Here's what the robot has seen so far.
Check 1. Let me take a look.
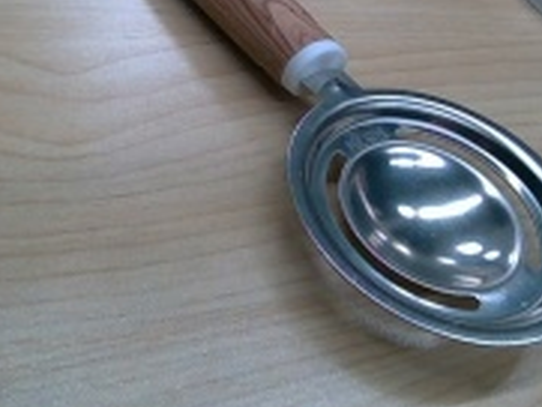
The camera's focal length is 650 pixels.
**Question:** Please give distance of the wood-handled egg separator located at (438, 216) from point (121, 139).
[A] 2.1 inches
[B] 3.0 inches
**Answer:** [B]

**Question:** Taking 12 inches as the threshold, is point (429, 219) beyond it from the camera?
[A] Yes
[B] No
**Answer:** [B]

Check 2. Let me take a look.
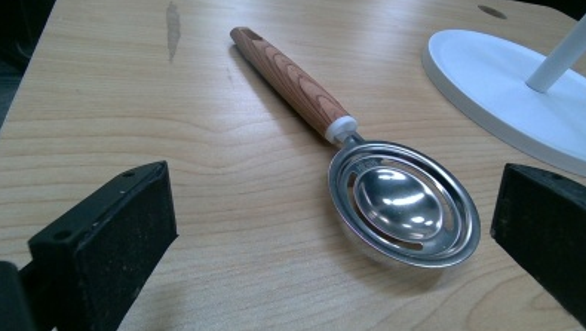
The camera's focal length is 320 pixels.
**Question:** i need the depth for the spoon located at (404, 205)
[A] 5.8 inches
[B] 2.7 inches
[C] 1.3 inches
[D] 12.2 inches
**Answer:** [A]

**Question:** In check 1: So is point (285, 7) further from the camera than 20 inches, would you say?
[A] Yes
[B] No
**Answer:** [B]

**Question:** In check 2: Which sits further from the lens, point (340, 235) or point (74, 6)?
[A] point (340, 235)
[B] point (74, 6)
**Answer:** [B]

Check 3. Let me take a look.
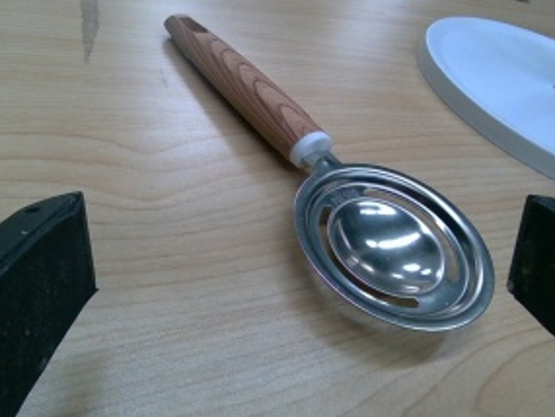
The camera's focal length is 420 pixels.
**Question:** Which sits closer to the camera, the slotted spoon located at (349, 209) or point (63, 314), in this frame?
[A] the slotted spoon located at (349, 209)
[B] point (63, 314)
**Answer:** [B]

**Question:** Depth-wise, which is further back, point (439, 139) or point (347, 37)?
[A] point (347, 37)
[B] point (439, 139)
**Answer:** [A]

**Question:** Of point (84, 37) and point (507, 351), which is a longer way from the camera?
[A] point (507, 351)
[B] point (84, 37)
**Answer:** [B]

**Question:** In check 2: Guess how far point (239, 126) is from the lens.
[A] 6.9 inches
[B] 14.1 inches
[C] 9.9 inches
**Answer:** [A]

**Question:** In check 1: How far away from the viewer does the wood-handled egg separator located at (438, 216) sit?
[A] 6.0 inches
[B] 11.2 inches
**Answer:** [A]

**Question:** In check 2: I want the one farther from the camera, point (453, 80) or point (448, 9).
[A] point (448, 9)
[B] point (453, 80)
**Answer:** [A]

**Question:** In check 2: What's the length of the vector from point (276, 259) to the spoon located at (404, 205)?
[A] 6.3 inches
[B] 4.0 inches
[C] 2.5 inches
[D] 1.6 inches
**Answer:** [C]

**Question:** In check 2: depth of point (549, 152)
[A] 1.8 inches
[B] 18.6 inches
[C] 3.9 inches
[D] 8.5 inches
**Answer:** [D]

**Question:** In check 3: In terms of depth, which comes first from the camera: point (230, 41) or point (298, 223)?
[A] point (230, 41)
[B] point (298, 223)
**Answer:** [B]

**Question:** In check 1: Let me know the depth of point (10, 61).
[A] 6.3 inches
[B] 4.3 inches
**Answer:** [A]

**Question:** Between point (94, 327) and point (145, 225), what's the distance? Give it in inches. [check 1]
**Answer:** 1.0 inches

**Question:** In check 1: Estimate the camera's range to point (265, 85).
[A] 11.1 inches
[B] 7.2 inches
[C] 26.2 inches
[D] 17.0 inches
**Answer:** [B]

